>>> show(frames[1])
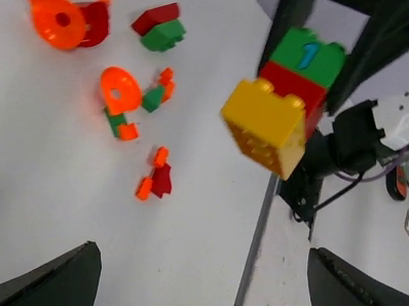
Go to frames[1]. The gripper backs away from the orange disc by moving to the right.
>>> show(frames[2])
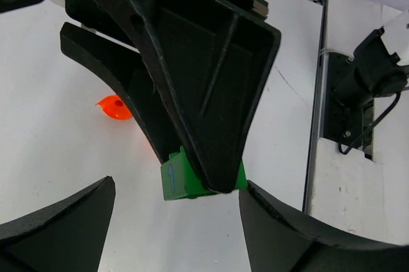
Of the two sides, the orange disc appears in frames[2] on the left.
